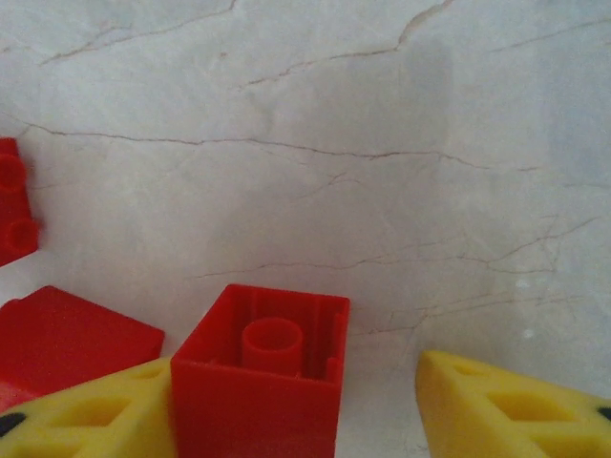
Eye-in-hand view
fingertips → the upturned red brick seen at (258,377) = 2.8 centimeters
